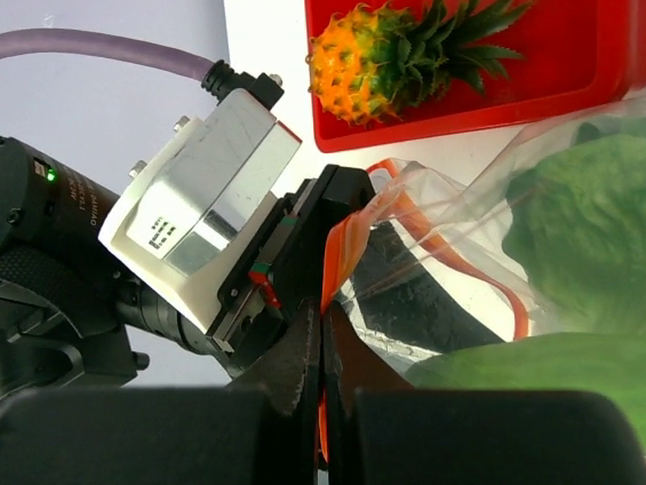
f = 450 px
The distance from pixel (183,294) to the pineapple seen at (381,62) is 27.8 centimeters.
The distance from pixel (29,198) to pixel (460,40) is 29.3 centimeters.
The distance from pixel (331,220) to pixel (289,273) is 3.0 centimeters.
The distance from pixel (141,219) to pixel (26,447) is 9.5 centimeters.
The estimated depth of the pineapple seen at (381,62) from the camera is 35.0 centimeters.
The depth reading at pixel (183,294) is 13.9 centimeters.
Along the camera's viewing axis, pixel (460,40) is 32.2 centimeters out.
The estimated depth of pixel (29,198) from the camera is 15.2 centimeters.
